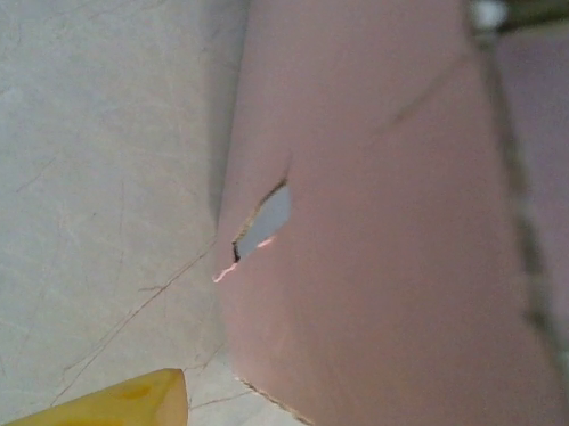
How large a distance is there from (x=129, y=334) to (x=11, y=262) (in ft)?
0.136

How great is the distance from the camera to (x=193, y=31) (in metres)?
0.172

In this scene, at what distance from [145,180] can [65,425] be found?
0.317 feet

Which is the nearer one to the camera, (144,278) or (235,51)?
(144,278)

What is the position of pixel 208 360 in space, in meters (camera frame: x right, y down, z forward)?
(-0.026, 0.049, 0.148)

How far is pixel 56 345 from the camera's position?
0.130 m

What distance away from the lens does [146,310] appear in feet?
0.469

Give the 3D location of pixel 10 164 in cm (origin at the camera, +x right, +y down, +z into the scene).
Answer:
(-8.5, -1.5, 13.6)

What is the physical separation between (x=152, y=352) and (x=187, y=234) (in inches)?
1.61

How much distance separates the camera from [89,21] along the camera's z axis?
156mm

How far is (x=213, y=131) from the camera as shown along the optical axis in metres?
0.167

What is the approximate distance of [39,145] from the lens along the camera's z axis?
0.140 metres

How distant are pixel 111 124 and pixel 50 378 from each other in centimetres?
8.3

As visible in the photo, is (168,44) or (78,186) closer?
(78,186)

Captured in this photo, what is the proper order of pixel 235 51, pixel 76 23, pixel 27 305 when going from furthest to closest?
pixel 235 51
pixel 76 23
pixel 27 305

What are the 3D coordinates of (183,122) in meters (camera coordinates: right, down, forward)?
(-0.037, -0.033, 0.162)

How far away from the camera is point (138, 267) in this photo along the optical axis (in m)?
0.145

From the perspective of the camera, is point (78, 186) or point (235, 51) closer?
point (78, 186)

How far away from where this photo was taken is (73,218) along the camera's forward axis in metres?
0.140

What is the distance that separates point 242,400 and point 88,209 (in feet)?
0.269

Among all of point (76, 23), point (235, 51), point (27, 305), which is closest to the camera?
point (27, 305)

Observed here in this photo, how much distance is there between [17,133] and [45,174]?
1.6 cm

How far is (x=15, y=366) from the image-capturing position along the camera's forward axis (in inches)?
4.91
